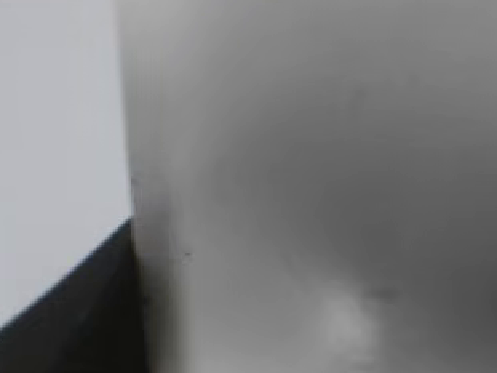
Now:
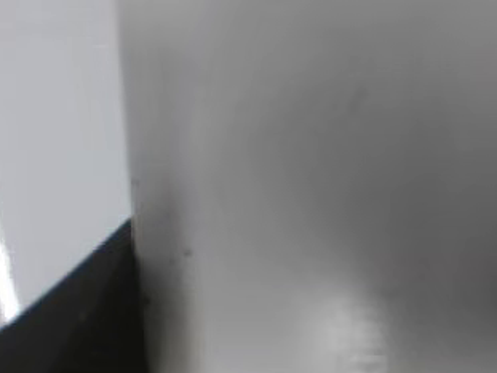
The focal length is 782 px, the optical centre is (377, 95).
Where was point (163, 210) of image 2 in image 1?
moved
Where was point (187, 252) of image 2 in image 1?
moved
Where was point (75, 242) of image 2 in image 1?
[115, 219]
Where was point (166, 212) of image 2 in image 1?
moved
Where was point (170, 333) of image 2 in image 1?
moved
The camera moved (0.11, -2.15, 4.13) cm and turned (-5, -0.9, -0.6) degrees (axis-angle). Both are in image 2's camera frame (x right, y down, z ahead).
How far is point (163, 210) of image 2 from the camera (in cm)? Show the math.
In image 1: it moved, so can't triangulate
Depth ≈ 10.0 cm
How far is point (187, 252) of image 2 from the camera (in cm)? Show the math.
In image 1: it moved, so can't triangulate
Depth ≈ 10.2 cm
